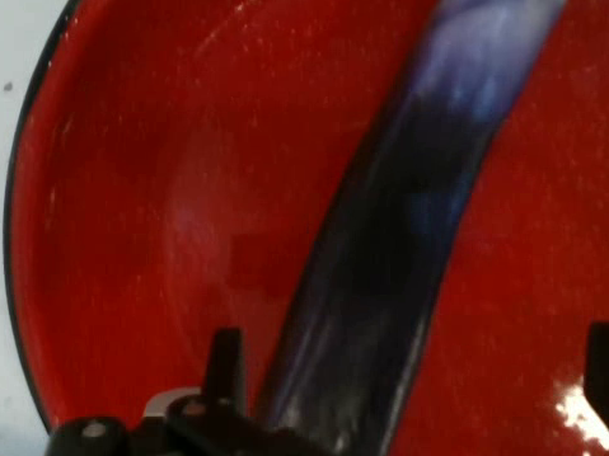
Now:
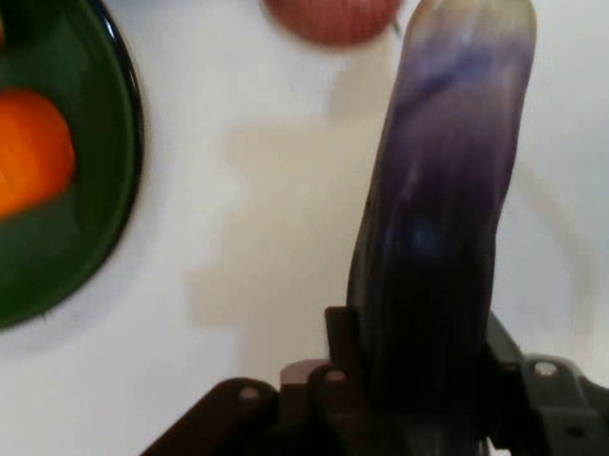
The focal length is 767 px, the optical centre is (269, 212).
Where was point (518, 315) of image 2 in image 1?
out of view
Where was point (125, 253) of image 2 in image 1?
out of view
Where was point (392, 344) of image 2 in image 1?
moved
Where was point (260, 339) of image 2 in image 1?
out of view
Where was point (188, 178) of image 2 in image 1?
out of view
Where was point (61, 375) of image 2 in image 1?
out of view
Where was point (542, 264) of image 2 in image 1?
out of view
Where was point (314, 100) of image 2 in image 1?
out of view
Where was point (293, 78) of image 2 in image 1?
out of view
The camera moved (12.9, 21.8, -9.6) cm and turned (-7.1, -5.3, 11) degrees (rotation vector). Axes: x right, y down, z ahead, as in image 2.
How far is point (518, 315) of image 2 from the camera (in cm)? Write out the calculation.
In image 1: out of view, so can't triangulate
Depth ≈ 39.0 cm
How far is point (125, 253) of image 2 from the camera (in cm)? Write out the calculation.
In image 1: out of view, so can't triangulate
Depth ≈ 40.5 cm
